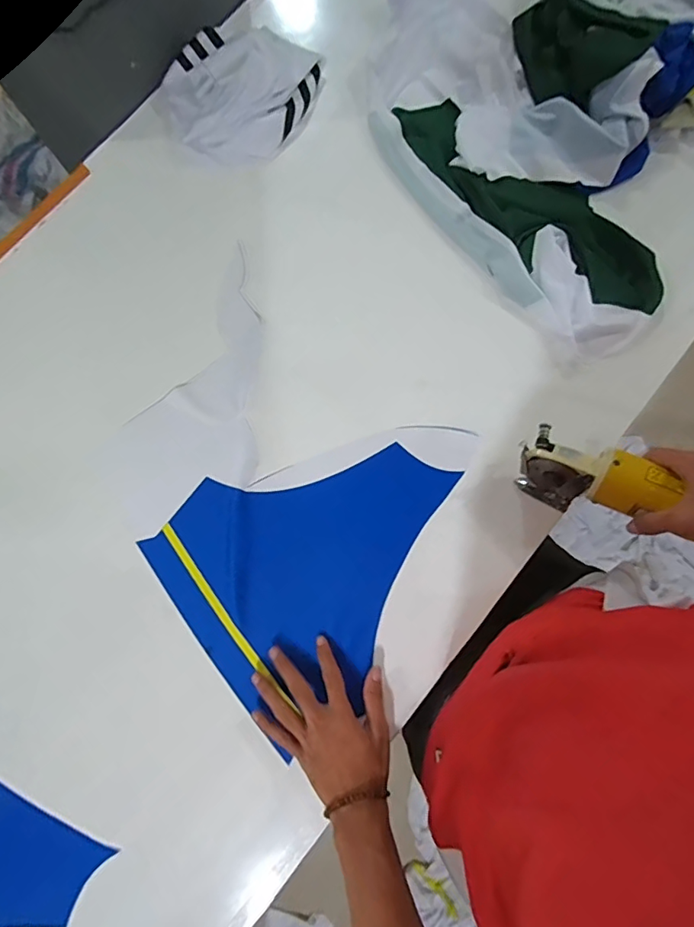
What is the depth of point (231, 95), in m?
0.660
